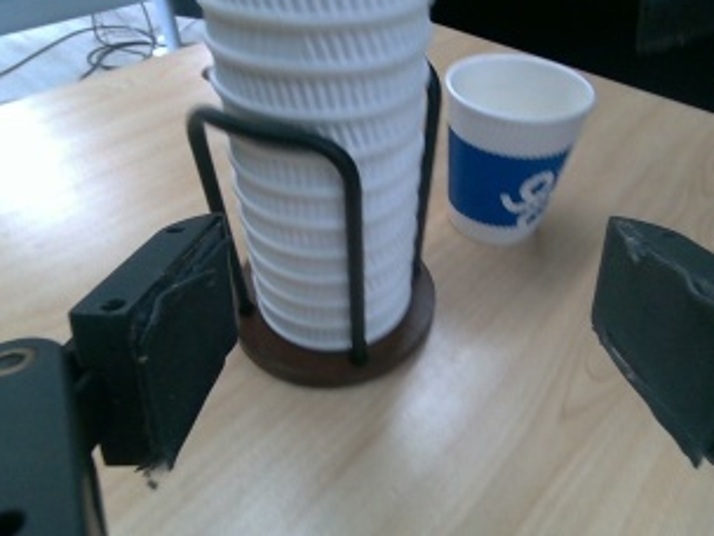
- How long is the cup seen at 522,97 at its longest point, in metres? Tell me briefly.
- Looks like 0.109 m.
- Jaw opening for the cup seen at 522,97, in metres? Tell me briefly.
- 0.063 m wide.
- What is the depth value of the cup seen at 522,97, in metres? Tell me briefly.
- Roughly 0.306 m from the viewpoint.
